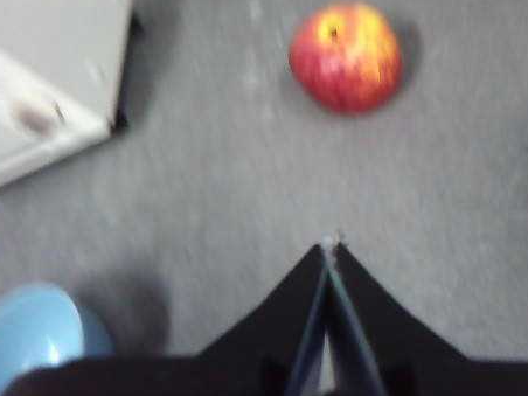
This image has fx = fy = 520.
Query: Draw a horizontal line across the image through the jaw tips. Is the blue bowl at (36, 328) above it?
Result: no
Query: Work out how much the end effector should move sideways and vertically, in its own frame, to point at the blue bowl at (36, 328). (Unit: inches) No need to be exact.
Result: 8 inches left, 7 inches down
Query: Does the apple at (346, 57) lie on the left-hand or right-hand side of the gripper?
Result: right
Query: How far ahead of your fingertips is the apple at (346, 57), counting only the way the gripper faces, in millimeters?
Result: 235 millimeters
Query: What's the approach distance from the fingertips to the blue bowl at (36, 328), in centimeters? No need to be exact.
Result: 19 centimeters
